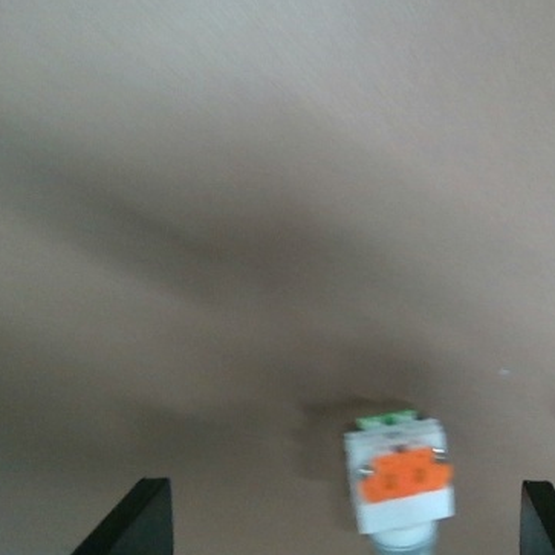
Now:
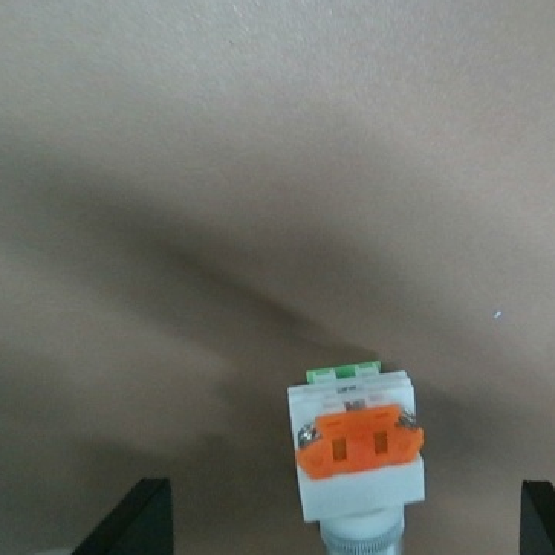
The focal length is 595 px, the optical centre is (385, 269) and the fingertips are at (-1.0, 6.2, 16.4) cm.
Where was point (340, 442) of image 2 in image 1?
[388, 476]
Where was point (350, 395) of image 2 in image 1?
[396, 439]
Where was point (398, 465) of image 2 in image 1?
[432, 491]
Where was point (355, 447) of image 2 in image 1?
[400, 479]
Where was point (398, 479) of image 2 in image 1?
[432, 501]
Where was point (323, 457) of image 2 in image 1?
[375, 487]
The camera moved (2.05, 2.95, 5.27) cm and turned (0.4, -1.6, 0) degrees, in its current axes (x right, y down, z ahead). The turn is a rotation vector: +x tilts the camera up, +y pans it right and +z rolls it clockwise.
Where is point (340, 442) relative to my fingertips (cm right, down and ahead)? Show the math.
Same point in image 1: (388, 476)
Lens distortion: small
Corrected for the turn = (388, 476) rotated by (-0.4, 1.6, 0) degrees = (405, 481)
Shift in x = 405 - 340 = 65 px
Pixels from centre = 405 - 385 = 20 px
Depth = (focal length * move right - pixels from centre * move ahead) / shift = (595 * 2.05 - 20 * 5.27) / 65 = (1219.75 - 105.4) / 65 = 1114.35 / 65 = 17.1 cm
Right of the camera = (x - centre x) * depth / focal length = (340 - 385) * 17.1 / 595 = -1.3 cm
Down from the camera = (y - centre y) * depth / focal length = (442 - 269) * 17.1 / 595 = 5.0 cm
From the fingertips = (right, down, depth) - fingertips = (-1.3, 5.0, 17.1) - (-1.0, 6.2, 16.4) = (-0.3, -1.2, 0.7) cm
Between the fingers? maybe
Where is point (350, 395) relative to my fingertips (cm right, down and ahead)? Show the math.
Same point in image 1: (396, 439)
Lens distortion: small
Corrected for the turn = (396, 439) rotated by (-0.4, 1.6, 0) degrees = (413, 444)
Shift in x = 413 - 350 = 63 px
Pixels from centre = 413 - 385 = 28 px
Depth = (focal length * move right - pixels from centre * move ahead) / shift = (595 * 2.05 - 28 * 5.27) / 63 = (1219.75 - 147.56) / 63 = 1072.19 / 63 = 17.0 cm
Right of the camera = (x - centre x) * depth / focal length = (350 - 385) * 17.0 / 595 = -1.0 cm
Down from the camera = (y - centre y) * depth / focal length = (395 - 269) * 17.0 / 595 = 3.6 cm
From the fingertips = (right, down, depth) - fingertips = (-1.0, 3.6, 17.0) - (-1.0, 6.2, 16.4) = (0.0, -2.6, 0.6) cm
Between the fingers? no
